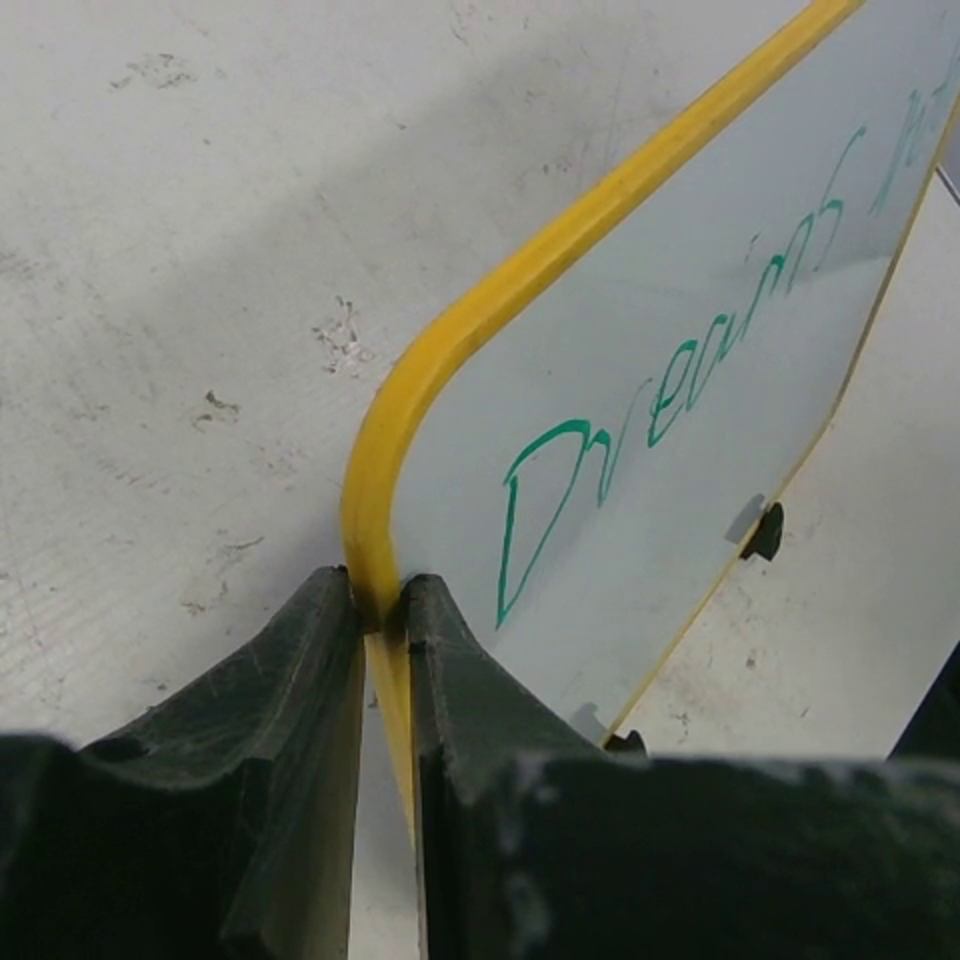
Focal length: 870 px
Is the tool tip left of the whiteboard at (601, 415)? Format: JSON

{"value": true}

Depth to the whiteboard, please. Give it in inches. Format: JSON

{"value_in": 7}

